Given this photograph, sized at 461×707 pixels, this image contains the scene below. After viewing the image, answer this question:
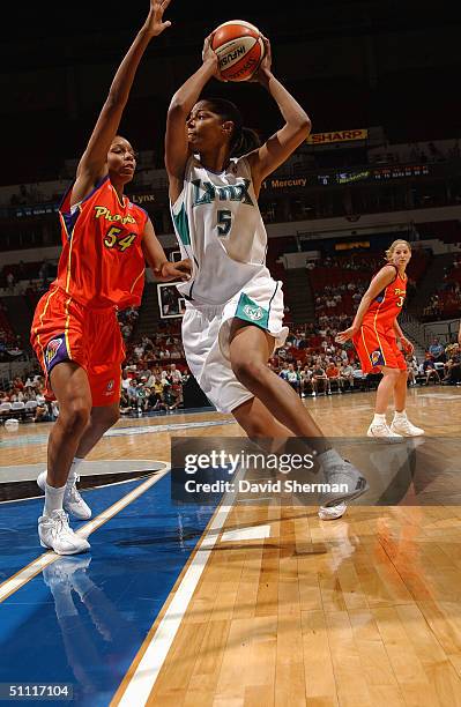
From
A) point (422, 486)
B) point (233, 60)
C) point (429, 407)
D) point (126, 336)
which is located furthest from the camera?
point (126, 336)

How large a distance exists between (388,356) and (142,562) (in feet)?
15.9

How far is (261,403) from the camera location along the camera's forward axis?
363cm

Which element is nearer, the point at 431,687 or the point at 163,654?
the point at 431,687

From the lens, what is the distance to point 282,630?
212 cm

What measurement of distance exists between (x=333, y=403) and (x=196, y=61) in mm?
24033

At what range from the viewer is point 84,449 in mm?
4371

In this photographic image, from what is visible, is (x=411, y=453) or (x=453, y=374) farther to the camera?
(x=453, y=374)

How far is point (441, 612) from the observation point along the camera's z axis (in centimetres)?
214

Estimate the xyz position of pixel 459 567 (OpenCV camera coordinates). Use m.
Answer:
(0.87, 0.81, 2.64)

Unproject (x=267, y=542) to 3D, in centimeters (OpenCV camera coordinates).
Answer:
(18, 94, 346)

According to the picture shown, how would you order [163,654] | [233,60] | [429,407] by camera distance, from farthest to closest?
[429,407], [233,60], [163,654]

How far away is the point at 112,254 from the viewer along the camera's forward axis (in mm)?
3852

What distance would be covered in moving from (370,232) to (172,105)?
31.4m

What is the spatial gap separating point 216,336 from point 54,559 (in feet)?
4.41

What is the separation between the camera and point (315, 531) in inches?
140

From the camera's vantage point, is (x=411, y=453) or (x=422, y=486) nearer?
(x=422, y=486)

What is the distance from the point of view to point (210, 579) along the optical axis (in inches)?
111

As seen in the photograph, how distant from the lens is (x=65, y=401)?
3.48 m

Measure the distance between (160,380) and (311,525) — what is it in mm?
16905

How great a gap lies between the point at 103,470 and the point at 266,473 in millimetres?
2205

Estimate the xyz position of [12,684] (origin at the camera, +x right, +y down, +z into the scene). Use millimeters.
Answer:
(-566, 858, 1799)

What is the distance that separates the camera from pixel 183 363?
2425 cm
